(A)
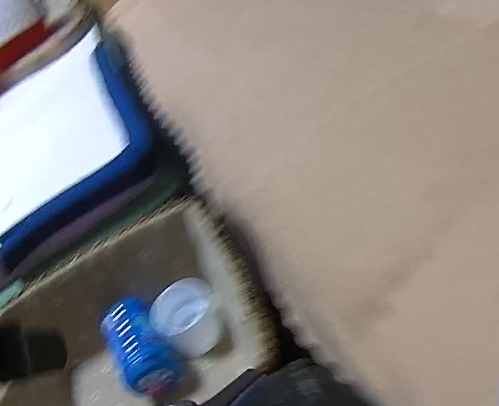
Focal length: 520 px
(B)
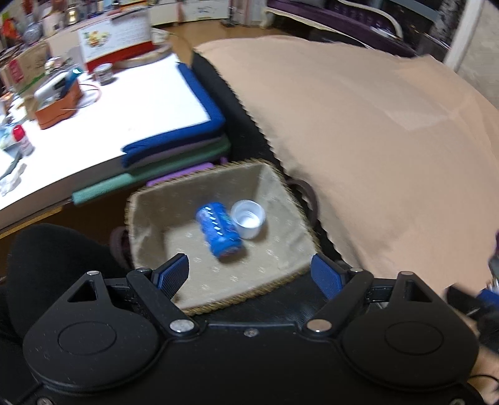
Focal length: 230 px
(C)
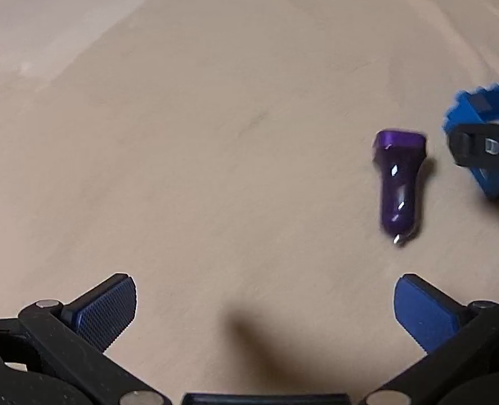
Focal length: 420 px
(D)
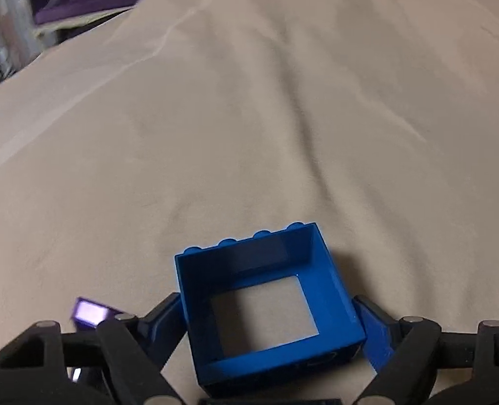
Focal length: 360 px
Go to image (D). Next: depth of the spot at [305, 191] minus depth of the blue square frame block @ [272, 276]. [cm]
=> 5.2 centimetres.
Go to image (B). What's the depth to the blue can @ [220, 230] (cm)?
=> 33.5 centimetres.
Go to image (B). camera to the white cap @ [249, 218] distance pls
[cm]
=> 37.4 centimetres.
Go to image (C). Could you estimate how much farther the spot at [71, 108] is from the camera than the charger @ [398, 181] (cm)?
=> 8.4 centimetres.
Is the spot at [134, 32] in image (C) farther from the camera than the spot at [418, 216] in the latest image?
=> Yes.
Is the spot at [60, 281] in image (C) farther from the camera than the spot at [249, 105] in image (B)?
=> No.
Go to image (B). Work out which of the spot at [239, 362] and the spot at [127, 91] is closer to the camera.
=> The spot at [239, 362].
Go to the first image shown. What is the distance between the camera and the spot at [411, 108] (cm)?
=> 34.3 centimetres.
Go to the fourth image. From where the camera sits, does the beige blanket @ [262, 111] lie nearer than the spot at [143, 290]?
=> No.
